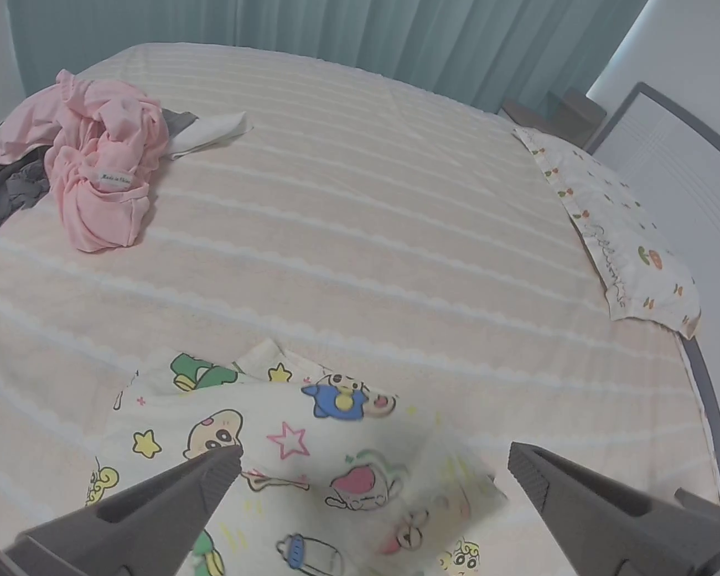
Camera distance of pixel (440, 240)? In mm, please. Digits only.
407
Camera distance of pixel (195, 514)? In mm, please. Digits only.
60
Camera distance of pixel (476, 192)? In mm, please. Digits only.
524
Camera distance of pixel (616, 320)? In mm, please. Digits only.
419
Camera distance of pixel (208, 306)? In mm, please. Digits only.
266
Camera distance of pixel (322, 517)? In mm, please. Digits only.
140
Let me check the distance from pixel (440, 240) to pixel (195, 514). In mm, please. Digits only.
406
